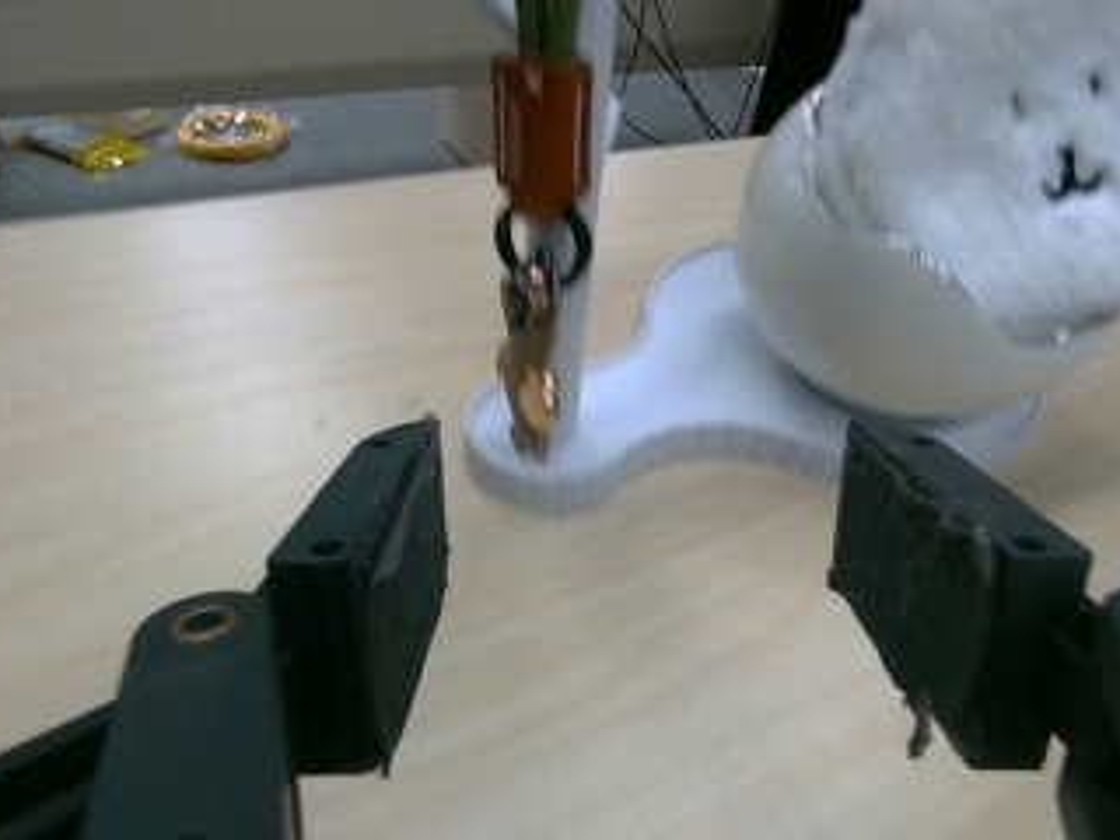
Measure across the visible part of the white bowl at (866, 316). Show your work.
Physical size ≈ 11.3 cm
Opposite edges: (750, 185), (1013, 400)
Size in pixels = √((1013 - 750)² + (400 - 185)²) = 340 px
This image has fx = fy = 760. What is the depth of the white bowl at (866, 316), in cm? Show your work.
Depth = focal length · physical size / size in pixels = 760 · 11.3 / 340 = 25.3 cm
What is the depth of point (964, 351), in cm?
22.9
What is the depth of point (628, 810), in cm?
18.1
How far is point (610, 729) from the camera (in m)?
0.20
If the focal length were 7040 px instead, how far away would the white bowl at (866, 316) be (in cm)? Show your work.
Depth = focal length · physical size / size in pixels = 7040 · 11.3 / 340 = 234.0 cm
